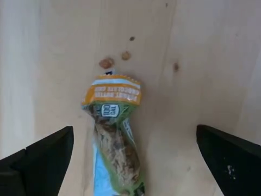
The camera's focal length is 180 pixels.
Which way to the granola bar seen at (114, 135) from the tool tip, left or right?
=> left
